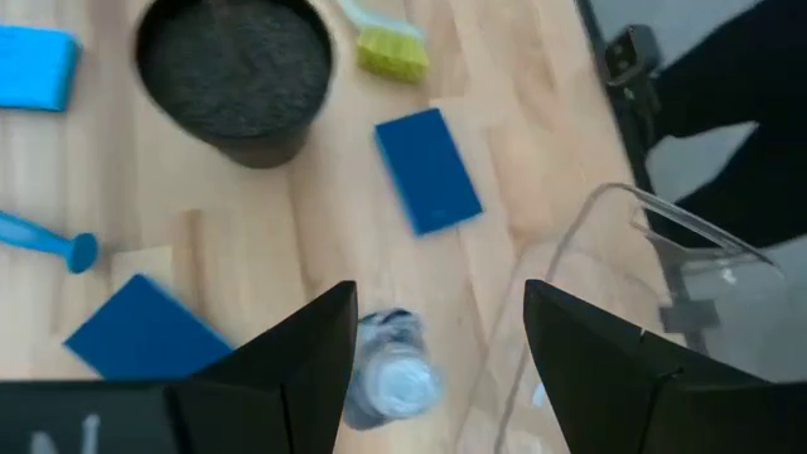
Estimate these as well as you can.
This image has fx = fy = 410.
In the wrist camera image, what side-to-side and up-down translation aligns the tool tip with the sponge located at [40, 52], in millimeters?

Left 292 millimeters; up 78 millimeters

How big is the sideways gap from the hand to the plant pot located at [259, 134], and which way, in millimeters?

Left 104 millimeters

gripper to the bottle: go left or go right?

Left

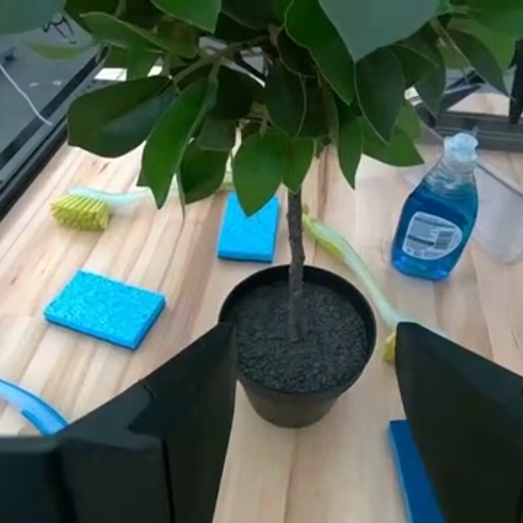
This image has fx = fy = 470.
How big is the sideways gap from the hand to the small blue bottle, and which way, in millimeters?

Right 148 millimeters

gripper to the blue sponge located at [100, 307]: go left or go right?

Left

